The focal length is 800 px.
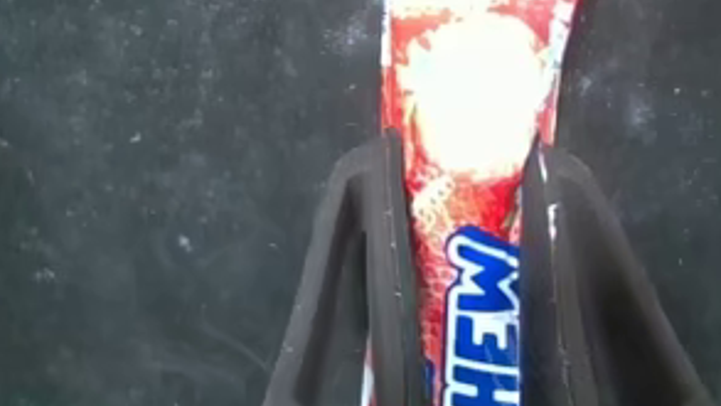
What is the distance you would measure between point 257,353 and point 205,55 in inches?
1.89

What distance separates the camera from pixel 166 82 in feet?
0.397

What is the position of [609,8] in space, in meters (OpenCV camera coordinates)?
(0.038, -0.029, 0.119)

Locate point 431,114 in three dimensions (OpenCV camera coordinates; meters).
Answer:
(0.010, -0.012, 0.110)

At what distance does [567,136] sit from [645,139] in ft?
0.041

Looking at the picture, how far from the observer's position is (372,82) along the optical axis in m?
0.121

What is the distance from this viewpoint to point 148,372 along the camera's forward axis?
0.131 metres

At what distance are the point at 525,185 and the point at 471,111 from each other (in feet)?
0.043

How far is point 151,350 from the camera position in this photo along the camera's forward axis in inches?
5.14

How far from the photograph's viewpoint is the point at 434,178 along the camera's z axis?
0.363ft

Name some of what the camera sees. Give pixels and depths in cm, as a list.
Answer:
- Hi-Chew stick (490,75): 10.8 cm

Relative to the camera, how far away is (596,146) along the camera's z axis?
0.405 ft

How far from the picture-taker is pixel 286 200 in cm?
12.5

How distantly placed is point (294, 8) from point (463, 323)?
5.2cm

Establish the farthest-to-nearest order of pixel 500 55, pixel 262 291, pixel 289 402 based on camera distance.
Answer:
pixel 262 291 > pixel 500 55 > pixel 289 402

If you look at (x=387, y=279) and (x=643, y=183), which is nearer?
(x=387, y=279)

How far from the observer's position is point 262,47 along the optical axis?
12.0 cm

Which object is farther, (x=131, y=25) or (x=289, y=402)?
(x=131, y=25)
